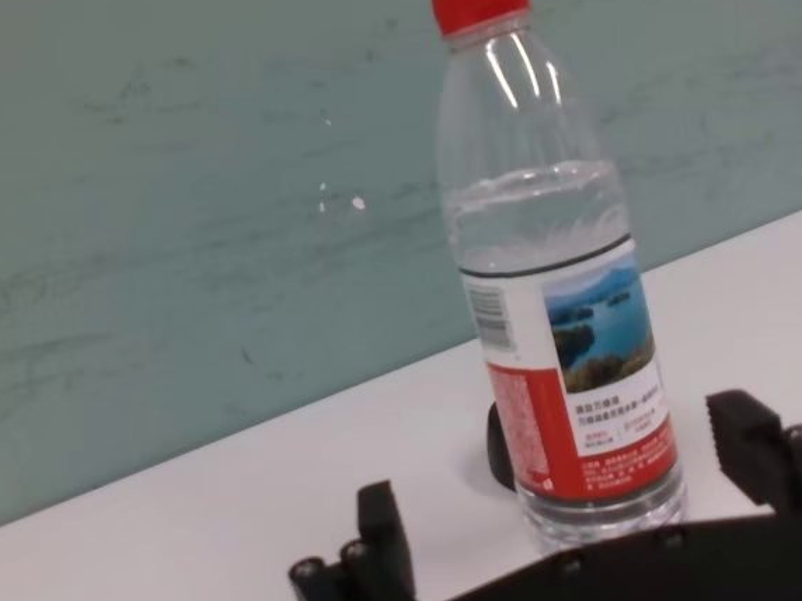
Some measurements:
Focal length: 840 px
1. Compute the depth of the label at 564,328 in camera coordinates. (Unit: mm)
288
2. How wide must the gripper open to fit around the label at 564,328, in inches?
2
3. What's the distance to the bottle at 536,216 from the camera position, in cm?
28
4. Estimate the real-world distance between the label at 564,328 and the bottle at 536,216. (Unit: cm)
4
